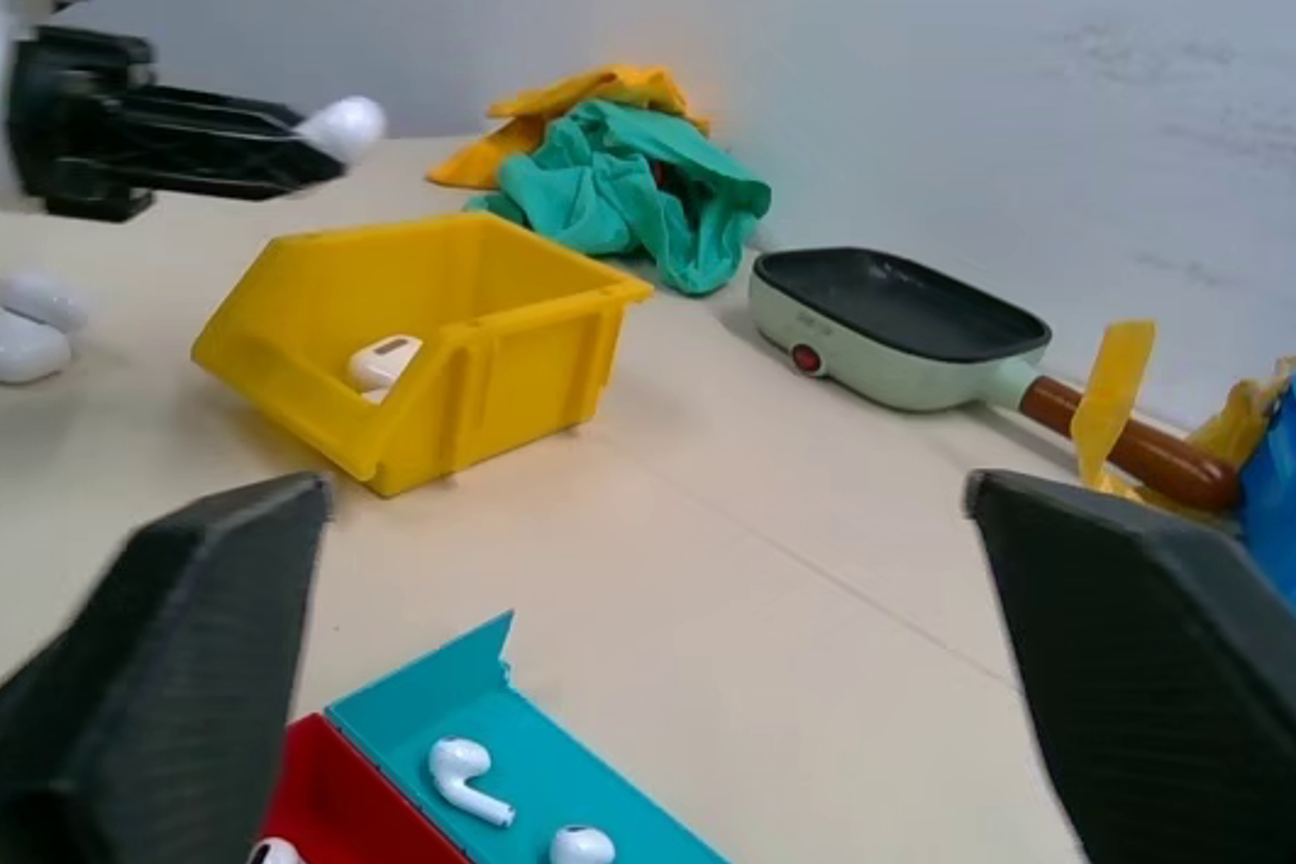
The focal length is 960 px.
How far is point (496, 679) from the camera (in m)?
0.329
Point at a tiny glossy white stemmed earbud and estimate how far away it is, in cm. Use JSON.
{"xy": [457, 760], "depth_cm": 28.8}
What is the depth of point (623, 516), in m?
0.457
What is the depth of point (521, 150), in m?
0.911
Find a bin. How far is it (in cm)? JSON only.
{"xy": [511, 313], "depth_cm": 42.7}
